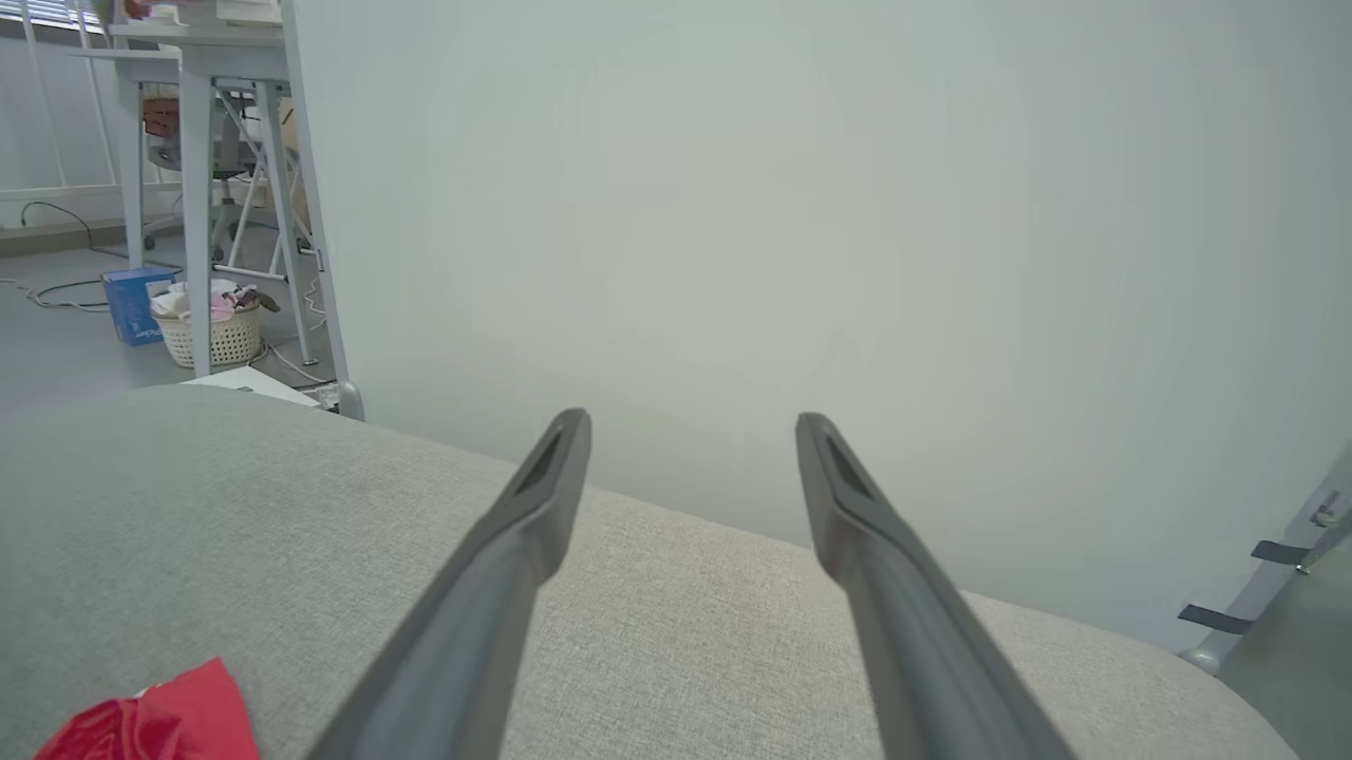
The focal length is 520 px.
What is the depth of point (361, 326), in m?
0.789
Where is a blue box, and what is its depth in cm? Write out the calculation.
Pixel: (133, 286)
Opposite edges: (137, 269), (146, 343)
Span in the image = sqrt((146 - 137)**2 + (343 - 269)**2) = 75 px
Actual span ~ 22.2 cm
Distance = focal length * actual span / span in the image = 520 * 22.2 / 75 = 153.9 cm
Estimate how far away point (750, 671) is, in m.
0.306
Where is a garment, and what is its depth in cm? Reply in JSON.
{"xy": [185, 721], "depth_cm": 21.9}
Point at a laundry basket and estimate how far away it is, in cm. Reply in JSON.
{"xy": [237, 341], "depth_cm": 138.0}
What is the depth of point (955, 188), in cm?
44.3
